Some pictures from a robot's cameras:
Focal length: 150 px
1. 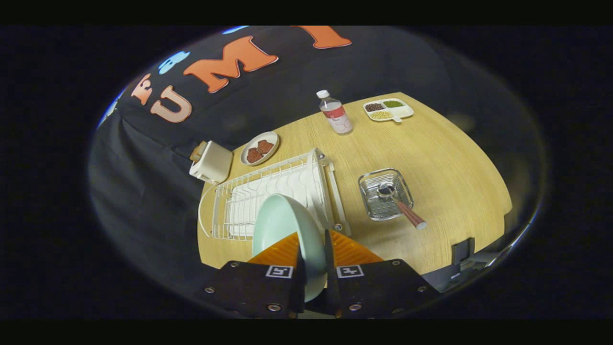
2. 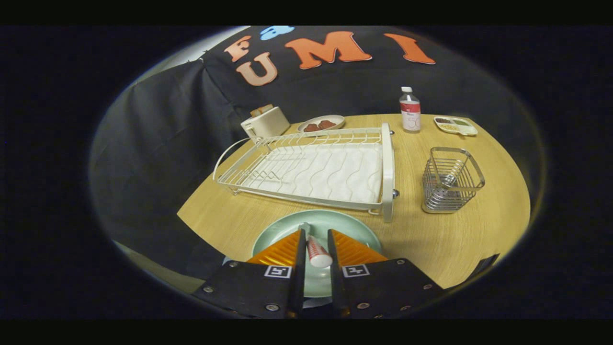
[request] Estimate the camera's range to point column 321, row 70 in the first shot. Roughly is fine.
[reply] Around 18 inches
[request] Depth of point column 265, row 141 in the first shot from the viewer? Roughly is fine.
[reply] Around 25 inches
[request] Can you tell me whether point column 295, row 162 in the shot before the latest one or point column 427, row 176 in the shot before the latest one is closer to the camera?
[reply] Point column 427, row 176 in the shot before the latest one
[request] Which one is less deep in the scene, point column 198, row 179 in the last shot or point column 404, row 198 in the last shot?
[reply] Point column 404, row 198 in the last shot
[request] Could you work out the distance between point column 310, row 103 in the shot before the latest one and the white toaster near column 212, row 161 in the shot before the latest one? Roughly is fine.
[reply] Around 20 inches
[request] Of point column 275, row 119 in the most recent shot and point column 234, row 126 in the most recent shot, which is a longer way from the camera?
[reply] Point column 234, row 126 in the most recent shot
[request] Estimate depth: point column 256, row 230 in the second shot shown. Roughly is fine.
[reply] Around 12 inches
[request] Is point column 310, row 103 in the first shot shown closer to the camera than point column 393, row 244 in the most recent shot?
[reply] No
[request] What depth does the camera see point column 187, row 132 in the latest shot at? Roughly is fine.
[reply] Around 29 inches
